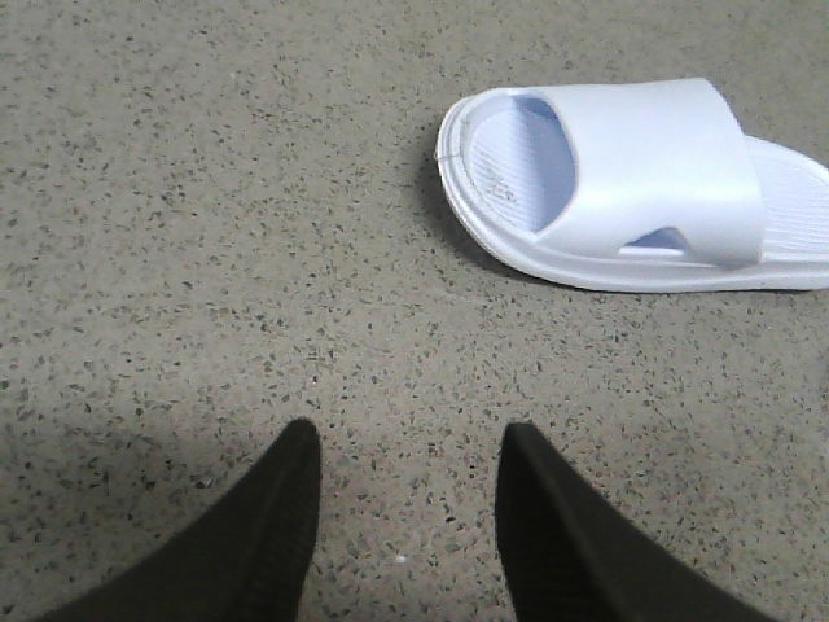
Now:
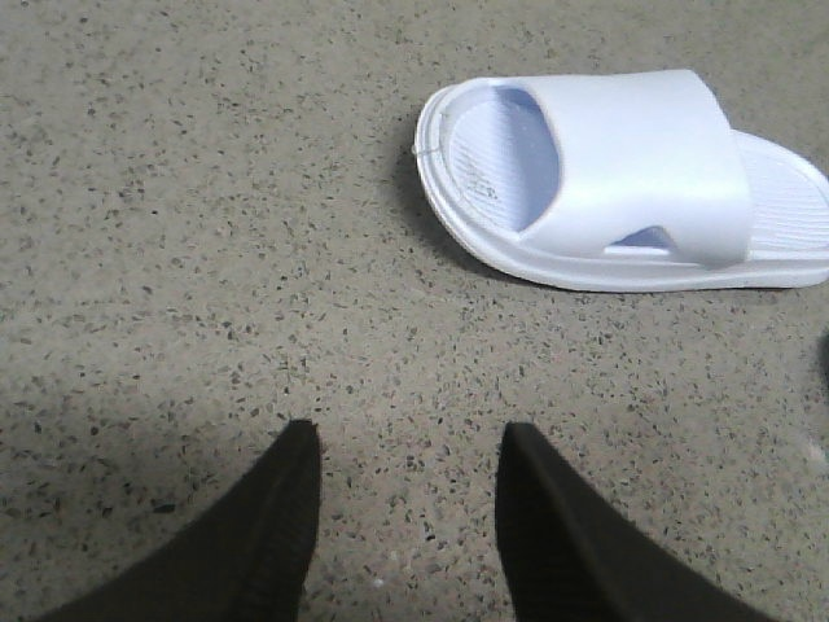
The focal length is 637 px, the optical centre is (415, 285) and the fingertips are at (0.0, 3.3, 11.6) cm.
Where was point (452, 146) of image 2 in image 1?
[472, 152]
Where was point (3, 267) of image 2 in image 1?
[58, 263]
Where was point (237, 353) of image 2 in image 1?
[270, 343]
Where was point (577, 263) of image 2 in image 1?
[593, 263]
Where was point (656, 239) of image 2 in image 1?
[669, 239]
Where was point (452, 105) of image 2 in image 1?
[472, 114]
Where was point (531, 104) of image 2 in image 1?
[548, 112]
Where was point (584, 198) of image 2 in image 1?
[599, 201]
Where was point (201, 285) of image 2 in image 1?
[237, 281]
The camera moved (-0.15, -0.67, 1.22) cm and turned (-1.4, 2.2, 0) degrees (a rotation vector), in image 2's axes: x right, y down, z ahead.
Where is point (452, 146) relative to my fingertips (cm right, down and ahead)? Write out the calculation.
Same point in image 1: (472, 152)
Lens distortion: small
With the camera's turn undone = (472, 152) rotated by (1.4, -2.2, 0) degrees = (448, 136)
Shift in y = 136 - 146 = -10 px
Pixels from centre = 136 - 285 = -149 px
Depth = (focal length * move down - pixels from centre * move ahead) / shift = (637 * (-0.67) - (-149) * 1.22) / (-10) = (-426.79 - (-181.78)) / (-10) = -245.01 / (-10) = 24.5 cm
Right of the camera = (x - centre x) * depth / focal length = (452 - 415) * 24.5 / 637 = 1.4 cm
Down from the camera = (y - centre y) * depth / focal length = (146 - 285) * 24.5 / 637 = -5.3 cm
From the fingertips = (right, down, depth) - fingertips = (1.4, -5.3, 24.5) - (0.0, 3.3, 11.6) = (1.4, -8.6, 12.9) cm
Would closing now pinch that exact spot? no
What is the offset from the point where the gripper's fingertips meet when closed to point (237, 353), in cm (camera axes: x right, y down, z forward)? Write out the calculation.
Same point in image 1: (270, 343)
Lens distortion: small
With the camera's turn undone = (270, 343) rotated by (1.4, -2.2, 0) degrees = (244, 328)
Shift in y = 328 - 353 = -25 px
Pixels from centre = 328 - 285 = 43 px
Depth = (focal length * move down - pixels from centre * move ahead) / shift = (637 * (-0.67) - 43 * 1.22) / (-25) = (-426.79 - 52.46) / (-25) = -479.25 / (-25) = 19.2 cm
Right of the camera = (x - centre x) * depth / focal length = (237 - 415) * 19.2 / 637 = -5.4 cm
Down from the camera = (y - centre y) * depth / focal length = (353 - 285) * 19.2 / 637 = 2.0 cm
From the fingertips = (right, down, depth) - fingertips = (-5.4, 2.0, 19.2) - (0.0, 3.3, 11.6) = (-5.4, -1.3, 7.6) cm
Would closing now pinch that exact spot? no
